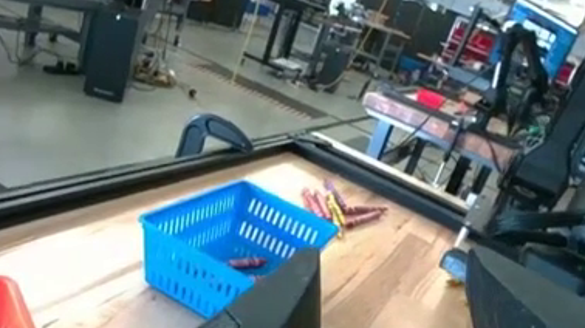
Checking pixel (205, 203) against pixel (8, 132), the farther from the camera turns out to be pixel (8, 132).
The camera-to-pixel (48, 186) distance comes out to 0.469 metres.
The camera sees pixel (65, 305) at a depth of 0.355 metres.
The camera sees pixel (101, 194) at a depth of 0.500 metres.
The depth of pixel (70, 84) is 3.642 metres.
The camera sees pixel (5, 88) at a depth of 3.189 metres.
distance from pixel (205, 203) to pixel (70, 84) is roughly 3.535 metres
